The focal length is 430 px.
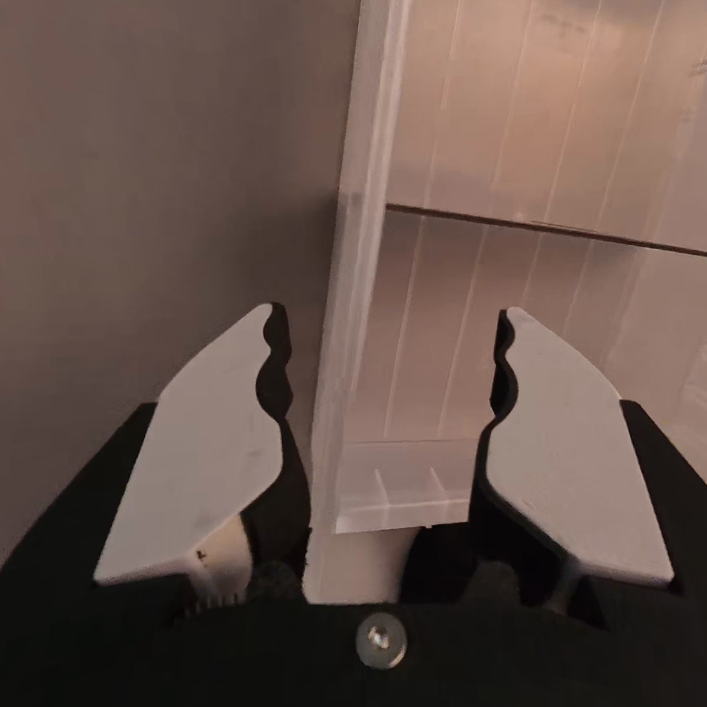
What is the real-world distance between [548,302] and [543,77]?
0.369ft

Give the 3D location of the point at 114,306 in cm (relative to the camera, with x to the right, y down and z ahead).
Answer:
(-10.0, -2.1, 19.5)

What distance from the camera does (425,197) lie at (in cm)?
20.2

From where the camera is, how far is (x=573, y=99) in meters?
0.197

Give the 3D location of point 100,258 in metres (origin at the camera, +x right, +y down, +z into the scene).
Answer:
(-0.102, -0.040, 0.187)

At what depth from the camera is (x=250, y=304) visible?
20.6 centimetres

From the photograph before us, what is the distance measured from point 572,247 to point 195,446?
22.2cm

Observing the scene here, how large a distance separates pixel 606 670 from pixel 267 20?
0.690ft

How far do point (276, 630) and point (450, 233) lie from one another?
192 mm

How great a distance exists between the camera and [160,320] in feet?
0.661

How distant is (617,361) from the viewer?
0.257 metres

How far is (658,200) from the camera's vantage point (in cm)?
22.8

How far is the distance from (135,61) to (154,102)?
0.045 feet

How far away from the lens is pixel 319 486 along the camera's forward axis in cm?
15.9

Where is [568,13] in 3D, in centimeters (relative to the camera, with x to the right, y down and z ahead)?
(9.8, -15.5, 18.2)

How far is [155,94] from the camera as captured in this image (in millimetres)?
169

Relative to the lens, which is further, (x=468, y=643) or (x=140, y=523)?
(x=140, y=523)

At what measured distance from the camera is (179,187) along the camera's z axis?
7.17 inches

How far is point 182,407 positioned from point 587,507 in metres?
0.077
